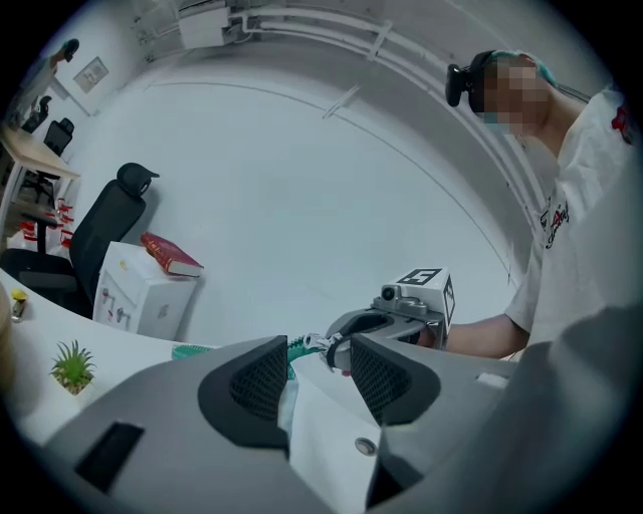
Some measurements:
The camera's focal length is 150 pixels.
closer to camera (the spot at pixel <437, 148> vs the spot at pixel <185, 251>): spot at pixel <185, 251>
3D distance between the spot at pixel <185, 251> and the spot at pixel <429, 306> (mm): 912
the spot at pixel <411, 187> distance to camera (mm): 882
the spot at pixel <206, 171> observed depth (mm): 657
